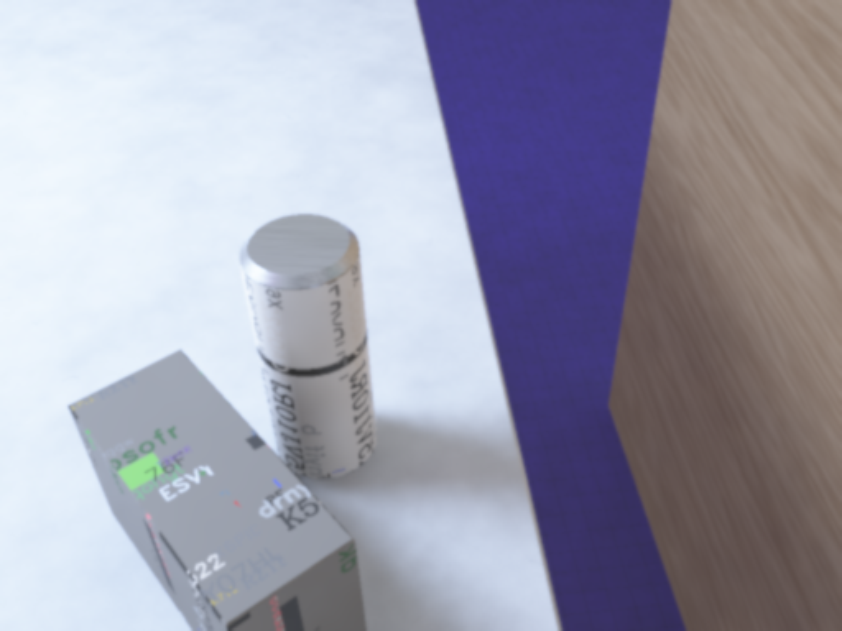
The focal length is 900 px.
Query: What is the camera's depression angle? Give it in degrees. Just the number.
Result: 41
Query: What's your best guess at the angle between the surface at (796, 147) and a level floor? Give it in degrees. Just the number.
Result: 90
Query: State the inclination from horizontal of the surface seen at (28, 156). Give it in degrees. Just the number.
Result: 0
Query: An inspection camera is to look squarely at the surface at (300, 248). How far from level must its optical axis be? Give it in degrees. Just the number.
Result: 90
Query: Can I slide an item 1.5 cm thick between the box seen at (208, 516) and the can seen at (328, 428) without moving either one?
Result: yes
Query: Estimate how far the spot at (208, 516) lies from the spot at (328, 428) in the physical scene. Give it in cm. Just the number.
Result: 9.5
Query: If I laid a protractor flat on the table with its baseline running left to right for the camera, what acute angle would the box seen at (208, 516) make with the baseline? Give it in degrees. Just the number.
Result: 51
